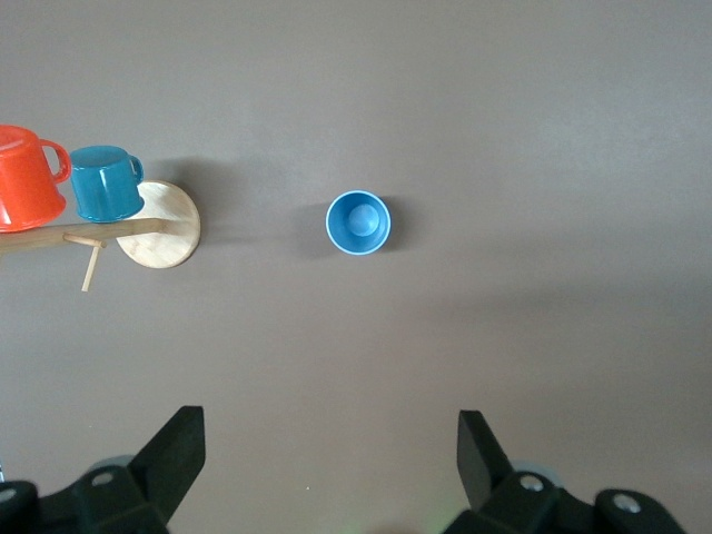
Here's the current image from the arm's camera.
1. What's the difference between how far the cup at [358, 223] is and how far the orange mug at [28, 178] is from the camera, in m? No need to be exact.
0.26
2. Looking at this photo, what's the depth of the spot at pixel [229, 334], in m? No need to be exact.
0.67
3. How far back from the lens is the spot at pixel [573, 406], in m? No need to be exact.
0.66
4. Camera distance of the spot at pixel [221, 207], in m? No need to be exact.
0.64
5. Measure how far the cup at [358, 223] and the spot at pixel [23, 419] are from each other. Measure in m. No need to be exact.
0.65
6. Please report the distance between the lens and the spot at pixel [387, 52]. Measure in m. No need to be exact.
0.59
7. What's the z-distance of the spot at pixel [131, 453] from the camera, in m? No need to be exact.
0.71
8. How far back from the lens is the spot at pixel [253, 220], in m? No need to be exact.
0.64
